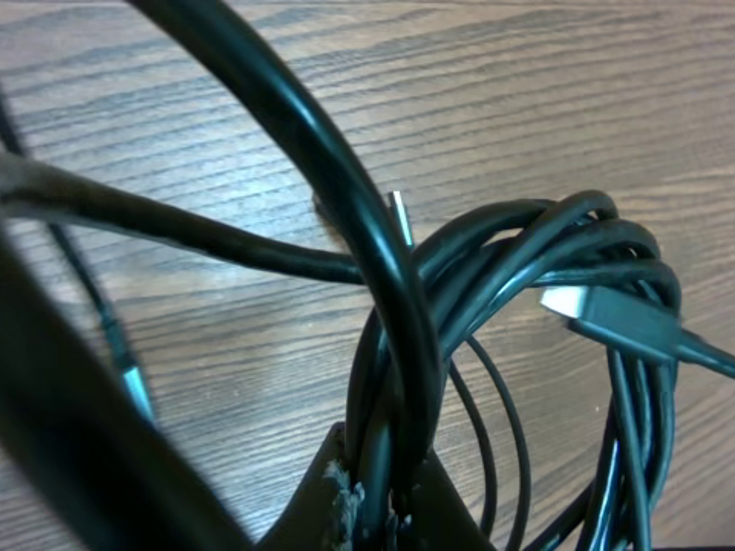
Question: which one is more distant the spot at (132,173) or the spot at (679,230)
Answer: spot at (679,230)

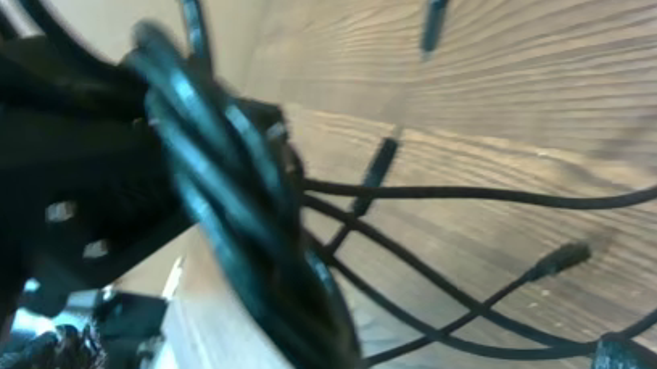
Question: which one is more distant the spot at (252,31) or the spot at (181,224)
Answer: spot at (252,31)

